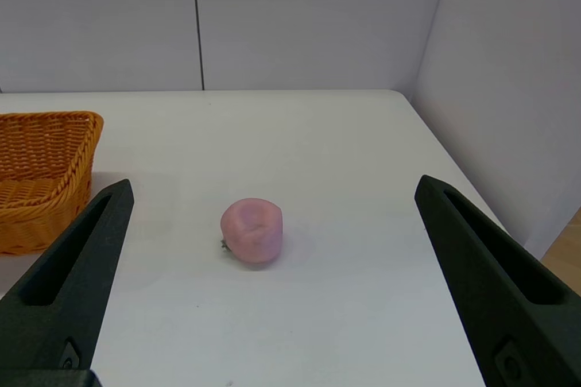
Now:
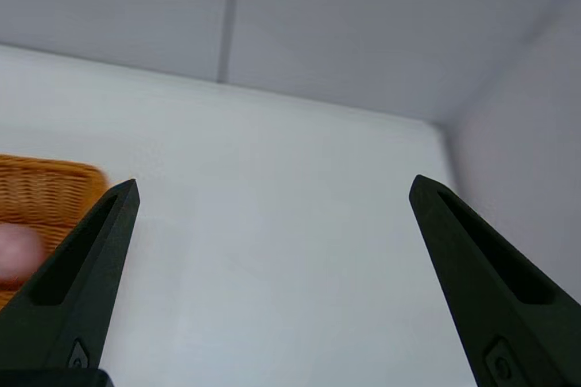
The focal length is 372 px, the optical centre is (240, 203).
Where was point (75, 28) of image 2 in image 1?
[81, 56]
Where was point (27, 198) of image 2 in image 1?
[36, 151]
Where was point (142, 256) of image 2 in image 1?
[143, 194]
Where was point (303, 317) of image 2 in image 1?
[309, 217]
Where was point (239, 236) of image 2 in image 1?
[236, 171]
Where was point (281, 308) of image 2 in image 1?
[284, 213]
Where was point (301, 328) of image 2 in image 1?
[307, 225]
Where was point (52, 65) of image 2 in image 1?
[64, 94]
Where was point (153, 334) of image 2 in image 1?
[156, 245]
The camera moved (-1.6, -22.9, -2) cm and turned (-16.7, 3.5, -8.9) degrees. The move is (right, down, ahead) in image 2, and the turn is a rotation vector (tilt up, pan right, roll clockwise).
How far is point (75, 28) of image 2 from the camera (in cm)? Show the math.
In image 1: (81, 56)
Lens distortion: small
With the camera's turn undone = (81, 56) rotated by (16.7, -3.5, 8.9) degrees = (58, -131)
Disparity in y = -131 - 28 = -159 px
Pixels from centre = -131 - 203 = -334 px
Depth = (focal length · move down - pixels from centre · move ahead) / disparity = (372 · (-22.9) - (-334) · (-2)) / (-159) = (-8518.8 - 668) / (-159) = -9186.8 / (-159) = 57.8 cm
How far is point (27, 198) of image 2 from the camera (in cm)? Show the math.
In image 1: (36, 151)
Lens distortion: small
With the camera's turn undone = (36, 151) rotated by (16.7, -3.5, 8.9) degrees = (3, -11)
Disparity in y = -11 - 198 = -209 px
Pixels from centre = -11 - 203 = -214 px
Depth = (focal length · move down - pixels from centre · move ahead) / disparity = (372 · (-22.9) - (-214) · (-2)) / (-209) = (-8518.8 - 428) / (-209) = -8946.8 / (-209) = 42.8 cm
